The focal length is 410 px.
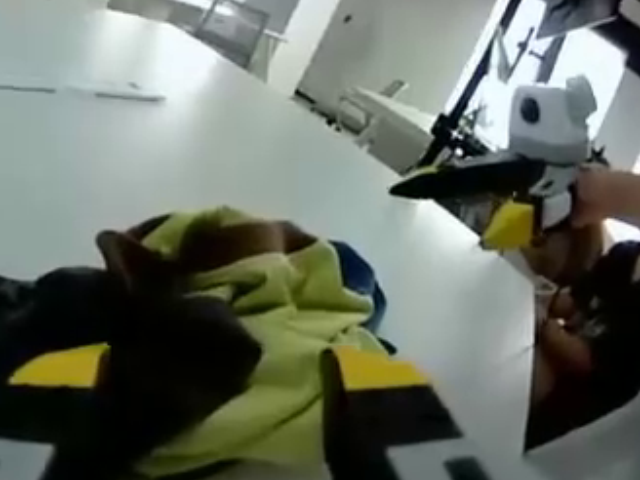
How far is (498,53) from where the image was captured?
88.5 centimetres

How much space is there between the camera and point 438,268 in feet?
1.73

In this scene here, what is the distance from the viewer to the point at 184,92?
567mm

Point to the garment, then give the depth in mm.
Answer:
(201, 317), 154 mm

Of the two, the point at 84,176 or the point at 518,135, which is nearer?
the point at 84,176

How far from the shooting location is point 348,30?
4.68 m

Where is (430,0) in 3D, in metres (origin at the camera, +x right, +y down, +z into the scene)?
(1.493, -2.745, 4.238)

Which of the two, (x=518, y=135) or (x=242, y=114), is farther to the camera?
(x=242, y=114)

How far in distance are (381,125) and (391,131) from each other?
78mm

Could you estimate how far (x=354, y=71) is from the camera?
4.80m

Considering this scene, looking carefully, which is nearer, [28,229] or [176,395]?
[176,395]

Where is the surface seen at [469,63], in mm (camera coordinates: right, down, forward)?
(1846, -1930, 4269)

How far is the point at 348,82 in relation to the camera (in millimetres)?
4854

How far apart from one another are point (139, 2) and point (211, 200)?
2879mm

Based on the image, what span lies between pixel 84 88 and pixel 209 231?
0.35 m

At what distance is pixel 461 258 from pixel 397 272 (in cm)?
21.2

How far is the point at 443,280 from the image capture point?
505 millimetres

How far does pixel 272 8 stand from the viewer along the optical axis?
12.679ft
